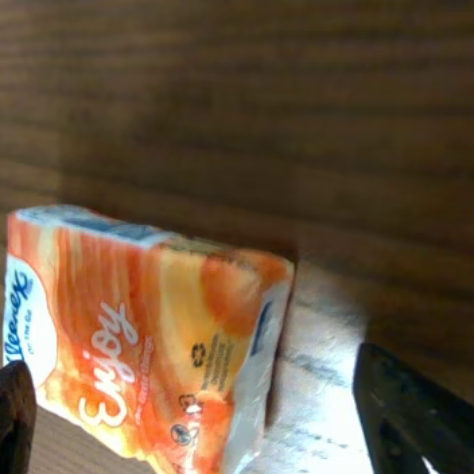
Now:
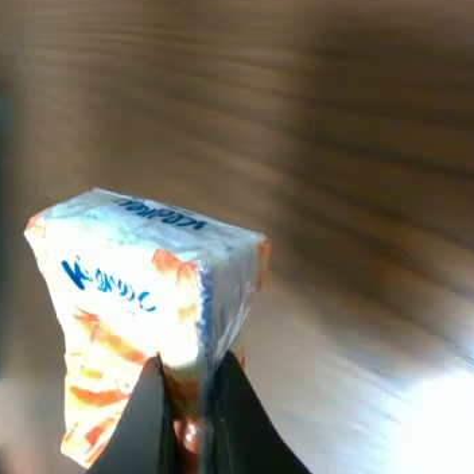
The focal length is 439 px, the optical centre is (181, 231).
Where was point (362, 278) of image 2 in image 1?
out of view
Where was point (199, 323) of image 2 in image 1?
moved
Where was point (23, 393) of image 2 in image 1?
out of view
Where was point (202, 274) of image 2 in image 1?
moved
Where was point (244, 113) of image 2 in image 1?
[238, 145]
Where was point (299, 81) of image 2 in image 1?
[337, 86]
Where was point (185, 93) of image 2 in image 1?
[122, 128]
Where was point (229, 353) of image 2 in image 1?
on the gripper
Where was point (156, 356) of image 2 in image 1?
moved
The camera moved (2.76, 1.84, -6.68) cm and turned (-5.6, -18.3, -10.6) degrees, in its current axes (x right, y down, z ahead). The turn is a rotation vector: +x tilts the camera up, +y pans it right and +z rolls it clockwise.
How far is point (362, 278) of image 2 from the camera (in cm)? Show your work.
Match in image 1: out of view, so can't triangulate
Estimated depth ≈ 12.9 cm
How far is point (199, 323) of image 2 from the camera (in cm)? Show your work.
Match in image 1: it moved, so can't triangulate
Estimated depth ≈ 7.8 cm
